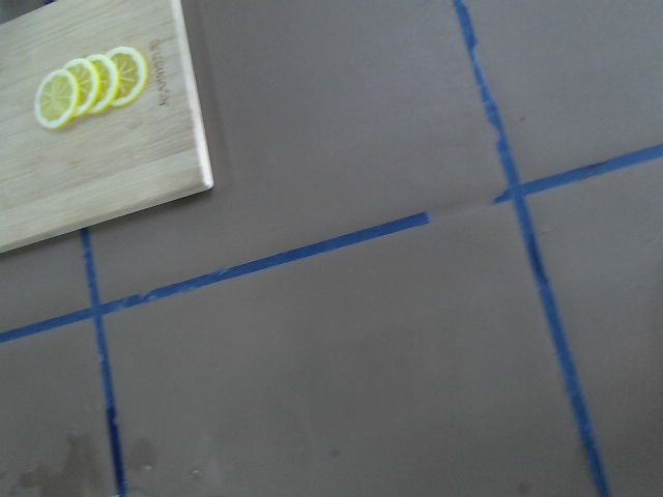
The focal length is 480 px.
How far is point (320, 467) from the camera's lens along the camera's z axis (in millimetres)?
398

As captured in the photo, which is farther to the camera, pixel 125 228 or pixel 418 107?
pixel 125 228

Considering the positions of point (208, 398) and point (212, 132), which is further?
point (212, 132)

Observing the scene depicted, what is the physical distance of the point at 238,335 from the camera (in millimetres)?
426

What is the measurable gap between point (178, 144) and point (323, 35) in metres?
0.168

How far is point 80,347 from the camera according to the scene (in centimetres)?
45.9

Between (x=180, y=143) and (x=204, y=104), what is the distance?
1.93 inches

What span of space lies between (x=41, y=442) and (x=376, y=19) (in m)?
0.507

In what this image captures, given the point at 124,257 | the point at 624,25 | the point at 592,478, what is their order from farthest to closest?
the point at 124,257
the point at 624,25
the point at 592,478

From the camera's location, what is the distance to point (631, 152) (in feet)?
1.235

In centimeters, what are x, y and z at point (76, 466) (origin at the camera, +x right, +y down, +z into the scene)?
(-23.9, 20.5, 44.4)

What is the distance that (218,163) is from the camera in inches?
17.76

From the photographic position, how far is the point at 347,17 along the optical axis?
0.442m

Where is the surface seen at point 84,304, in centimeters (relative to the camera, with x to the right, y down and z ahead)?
(-24.1, 5.6, 46.4)

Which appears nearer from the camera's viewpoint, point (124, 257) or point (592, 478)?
point (592, 478)

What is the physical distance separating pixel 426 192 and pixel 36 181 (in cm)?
37.9

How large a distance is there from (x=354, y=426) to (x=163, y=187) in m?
0.271

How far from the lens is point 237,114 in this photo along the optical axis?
1.485 feet

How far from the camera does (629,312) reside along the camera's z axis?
0.364 meters

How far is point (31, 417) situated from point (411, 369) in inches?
14.51

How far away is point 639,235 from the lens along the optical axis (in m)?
0.368

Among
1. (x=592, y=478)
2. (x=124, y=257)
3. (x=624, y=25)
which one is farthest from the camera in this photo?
(x=124, y=257)

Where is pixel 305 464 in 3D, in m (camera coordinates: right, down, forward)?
(-0.023, 0.182, 0.401)
